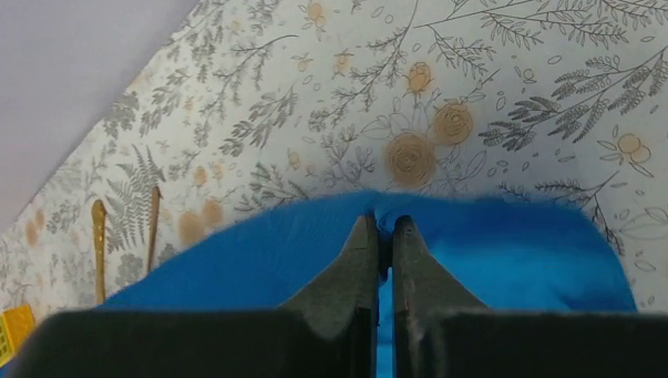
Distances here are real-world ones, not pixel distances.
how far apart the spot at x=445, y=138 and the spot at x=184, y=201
The direct distance between the spot at x=445, y=138 and the spot at x=184, y=201 works out to 294 millimetres.
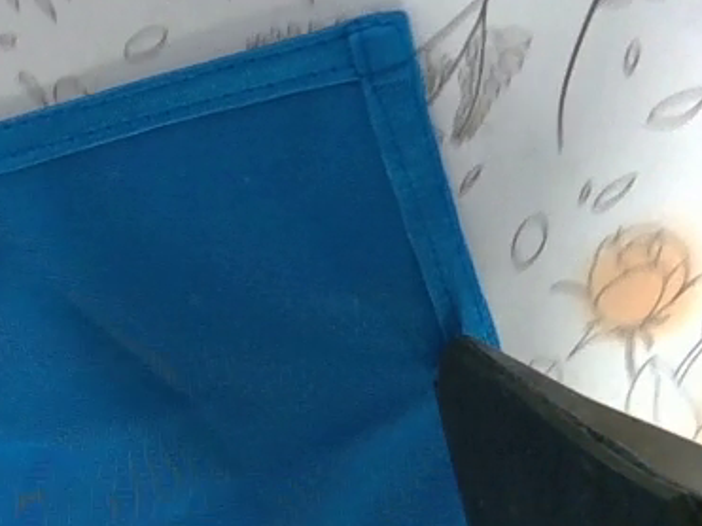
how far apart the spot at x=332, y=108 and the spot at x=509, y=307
The direct distance between the spot at x=332, y=108 and the spot at x=509, y=307 works out to 48 millimetres.
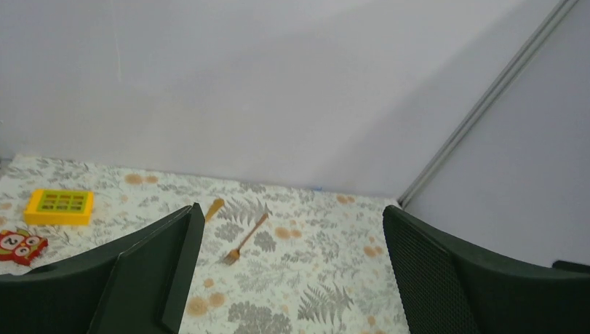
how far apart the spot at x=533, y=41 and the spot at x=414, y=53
The direct distance between the spot at x=533, y=41 and the spot at x=414, y=53 works out to 353 millimetres.
